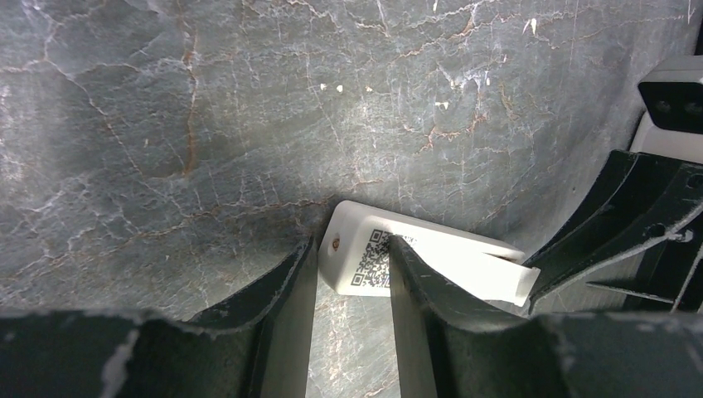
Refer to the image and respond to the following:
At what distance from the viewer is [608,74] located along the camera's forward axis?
258mm

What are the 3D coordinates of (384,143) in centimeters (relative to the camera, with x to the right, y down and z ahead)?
(1.2, -2.5, 15.7)

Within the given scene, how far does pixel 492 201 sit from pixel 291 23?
0.531 feet

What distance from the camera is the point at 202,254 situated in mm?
126

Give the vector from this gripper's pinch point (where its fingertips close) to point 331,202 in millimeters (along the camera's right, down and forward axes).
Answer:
(-9, -18, 1)

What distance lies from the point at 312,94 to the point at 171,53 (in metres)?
0.05

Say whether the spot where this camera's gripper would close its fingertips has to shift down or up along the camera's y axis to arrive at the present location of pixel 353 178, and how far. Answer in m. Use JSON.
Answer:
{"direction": "up", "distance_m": 0.028}

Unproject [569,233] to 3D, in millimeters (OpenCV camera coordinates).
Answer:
(136, 21, 228)

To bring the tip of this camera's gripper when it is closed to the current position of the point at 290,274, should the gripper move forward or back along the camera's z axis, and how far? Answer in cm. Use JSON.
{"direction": "back", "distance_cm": 4.8}

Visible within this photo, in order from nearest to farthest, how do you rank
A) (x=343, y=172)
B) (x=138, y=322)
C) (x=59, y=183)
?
(x=138, y=322) → (x=59, y=183) → (x=343, y=172)

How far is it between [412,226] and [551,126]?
14.7 centimetres

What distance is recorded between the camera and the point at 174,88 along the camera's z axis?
0.10 meters

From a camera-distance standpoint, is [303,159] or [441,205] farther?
[441,205]

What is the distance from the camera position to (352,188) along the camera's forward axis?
155mm

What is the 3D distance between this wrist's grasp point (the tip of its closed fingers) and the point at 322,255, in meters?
0.01

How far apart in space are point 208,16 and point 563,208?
11.43 inches

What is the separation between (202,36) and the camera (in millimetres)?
103

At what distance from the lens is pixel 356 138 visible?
14.7 centimetres

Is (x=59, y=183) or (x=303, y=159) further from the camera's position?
(x=303, y=159)

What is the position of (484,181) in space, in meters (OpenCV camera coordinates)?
(0.075, -0.011, 0.212)

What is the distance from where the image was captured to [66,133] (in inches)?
3.65

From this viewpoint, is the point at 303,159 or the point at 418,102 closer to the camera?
the point at 303,159

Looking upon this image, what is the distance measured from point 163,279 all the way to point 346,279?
2.55 inches

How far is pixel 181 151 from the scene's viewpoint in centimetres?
11.0

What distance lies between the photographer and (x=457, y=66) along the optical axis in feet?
0.55

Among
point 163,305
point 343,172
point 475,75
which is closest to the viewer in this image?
point 163,305

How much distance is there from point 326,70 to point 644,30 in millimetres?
277
